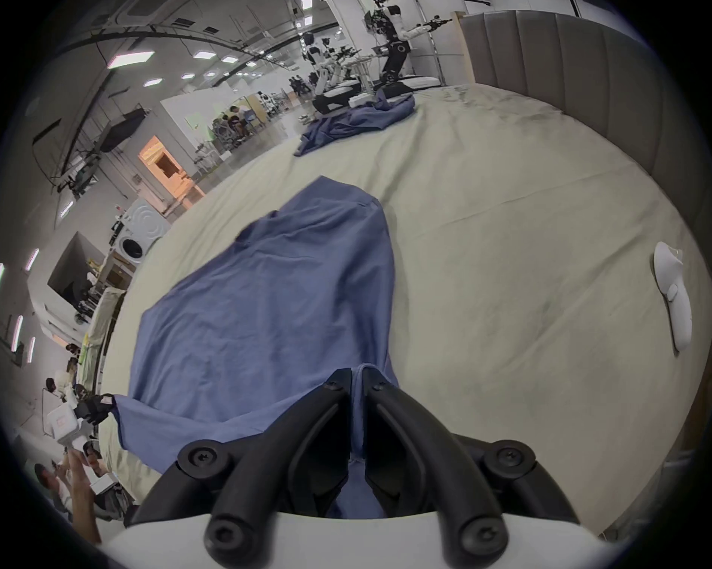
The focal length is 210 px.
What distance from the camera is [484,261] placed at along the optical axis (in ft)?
0.543

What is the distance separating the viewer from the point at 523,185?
7.53 inches

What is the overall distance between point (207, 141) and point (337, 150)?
23.143 ft

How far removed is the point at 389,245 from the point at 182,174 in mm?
7949

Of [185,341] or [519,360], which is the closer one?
[519,360]

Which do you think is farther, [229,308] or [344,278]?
[229,308]

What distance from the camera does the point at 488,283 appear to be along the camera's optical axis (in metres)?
0.155

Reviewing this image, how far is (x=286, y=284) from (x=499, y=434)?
0.232m

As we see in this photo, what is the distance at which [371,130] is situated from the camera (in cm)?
42.3

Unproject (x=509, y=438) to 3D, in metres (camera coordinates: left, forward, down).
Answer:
(-0.102, 0.092, 0.102)

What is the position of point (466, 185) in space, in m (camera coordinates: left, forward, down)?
(-0.136, 0.220, -0.120)

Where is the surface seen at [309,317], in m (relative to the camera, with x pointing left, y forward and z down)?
(0.040, 0.182, 0.029)

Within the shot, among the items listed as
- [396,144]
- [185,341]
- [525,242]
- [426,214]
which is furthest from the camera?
[396,144]

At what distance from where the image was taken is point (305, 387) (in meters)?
0.148

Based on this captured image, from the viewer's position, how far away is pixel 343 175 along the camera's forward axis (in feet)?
1.071

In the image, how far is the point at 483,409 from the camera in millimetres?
110

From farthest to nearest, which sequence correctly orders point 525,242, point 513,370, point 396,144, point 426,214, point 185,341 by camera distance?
point 396,144 → point 185,341 → point 426,214 → point 525,242 → point 513,370

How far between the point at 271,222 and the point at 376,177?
0.163 meters

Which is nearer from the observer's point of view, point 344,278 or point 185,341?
point 344,278

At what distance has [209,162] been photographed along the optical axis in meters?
4.424

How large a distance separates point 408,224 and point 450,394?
0.549ft

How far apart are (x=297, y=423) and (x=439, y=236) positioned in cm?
19.2

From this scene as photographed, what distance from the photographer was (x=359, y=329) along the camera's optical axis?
167mm
